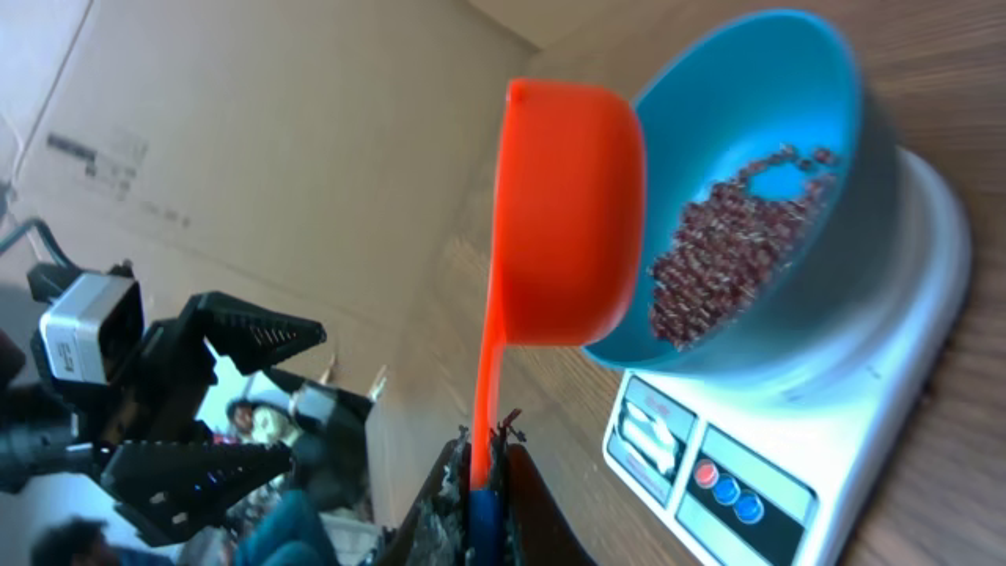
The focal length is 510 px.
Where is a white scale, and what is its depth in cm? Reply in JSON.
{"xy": [745, 461], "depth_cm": 23.8}
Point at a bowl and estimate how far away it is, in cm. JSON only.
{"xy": [763, 88], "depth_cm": 25.0}
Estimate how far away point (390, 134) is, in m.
0.946
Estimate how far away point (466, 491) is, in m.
0.072
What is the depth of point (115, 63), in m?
0.846
